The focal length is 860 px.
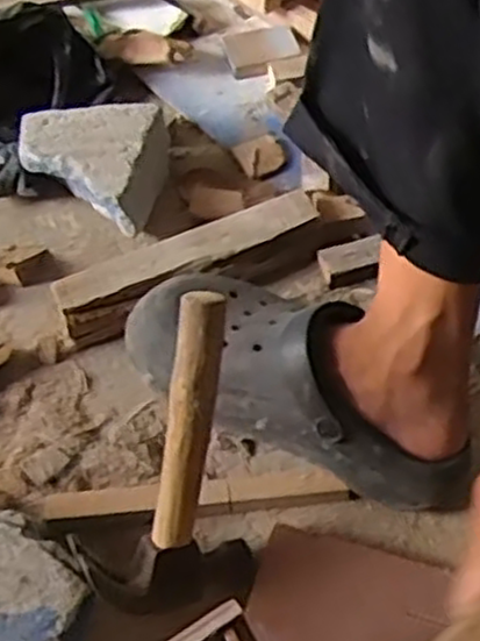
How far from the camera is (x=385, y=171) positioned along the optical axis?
52.8cm

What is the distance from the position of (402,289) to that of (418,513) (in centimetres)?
18.4

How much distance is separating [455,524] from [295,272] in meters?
0.264

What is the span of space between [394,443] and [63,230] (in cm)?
39.2

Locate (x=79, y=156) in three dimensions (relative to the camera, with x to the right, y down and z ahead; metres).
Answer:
(-0.144, -0.149, 0.779)

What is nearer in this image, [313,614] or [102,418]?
[313,614]

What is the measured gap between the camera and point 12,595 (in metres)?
0.556

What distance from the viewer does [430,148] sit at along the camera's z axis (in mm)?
489

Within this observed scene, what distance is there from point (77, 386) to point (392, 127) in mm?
350

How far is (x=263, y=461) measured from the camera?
675 mm

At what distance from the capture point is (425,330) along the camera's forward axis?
1.823 feet

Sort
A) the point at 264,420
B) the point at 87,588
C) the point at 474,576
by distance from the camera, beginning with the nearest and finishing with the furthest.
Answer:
the point at 474,576 → the point at 87,588 → the point at 264,420

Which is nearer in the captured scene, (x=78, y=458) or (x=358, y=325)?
(x=358, y=325)

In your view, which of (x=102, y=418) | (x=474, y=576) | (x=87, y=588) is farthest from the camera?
(x=102, y=418)

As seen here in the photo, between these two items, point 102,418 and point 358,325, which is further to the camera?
point 102,418

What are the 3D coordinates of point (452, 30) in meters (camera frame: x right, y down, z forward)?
(0.112, -0.153, 0.441)

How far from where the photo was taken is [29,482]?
0.667 m

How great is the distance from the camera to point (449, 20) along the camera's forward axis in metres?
0.438

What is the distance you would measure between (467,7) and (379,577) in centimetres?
38.1

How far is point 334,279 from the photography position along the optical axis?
0.749 meters

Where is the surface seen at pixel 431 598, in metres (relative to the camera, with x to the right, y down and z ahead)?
(0.132, 0.190, 0.592)

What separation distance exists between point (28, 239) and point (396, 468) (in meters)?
0.416

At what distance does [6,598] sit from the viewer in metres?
0.554
